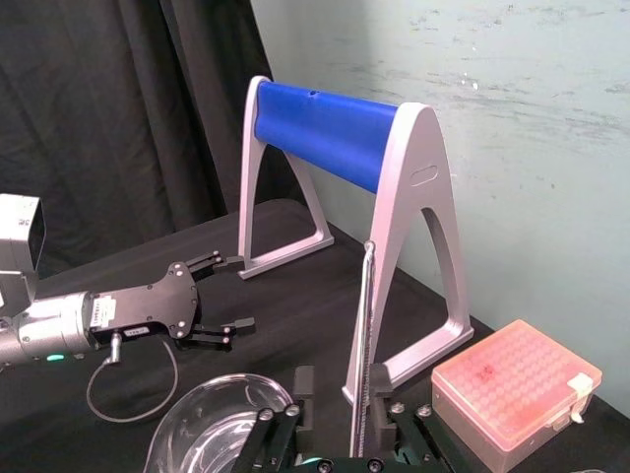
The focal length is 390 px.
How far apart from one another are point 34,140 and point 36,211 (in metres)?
1.003

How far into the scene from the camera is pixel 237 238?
705 mm

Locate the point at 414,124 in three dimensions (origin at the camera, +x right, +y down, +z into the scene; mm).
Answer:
(67, -82, 270)

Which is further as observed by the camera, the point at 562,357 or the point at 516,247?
the point at 516,247

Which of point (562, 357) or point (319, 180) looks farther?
point (319, 180)

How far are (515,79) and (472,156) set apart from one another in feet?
0.501

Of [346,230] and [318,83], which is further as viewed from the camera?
[346,230]

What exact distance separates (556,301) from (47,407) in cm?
75.1

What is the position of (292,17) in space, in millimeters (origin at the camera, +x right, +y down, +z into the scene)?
(-72, -623, 1063)

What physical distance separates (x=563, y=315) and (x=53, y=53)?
4.187 feet

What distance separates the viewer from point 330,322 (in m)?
0.491

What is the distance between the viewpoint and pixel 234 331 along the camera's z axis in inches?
14.34

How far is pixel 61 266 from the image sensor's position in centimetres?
122.1

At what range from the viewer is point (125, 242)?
3.974 feet

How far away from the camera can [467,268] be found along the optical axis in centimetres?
82.5

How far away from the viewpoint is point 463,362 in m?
0.350

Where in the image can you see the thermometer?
(366, 315)

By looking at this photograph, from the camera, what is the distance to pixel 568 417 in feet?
1.074
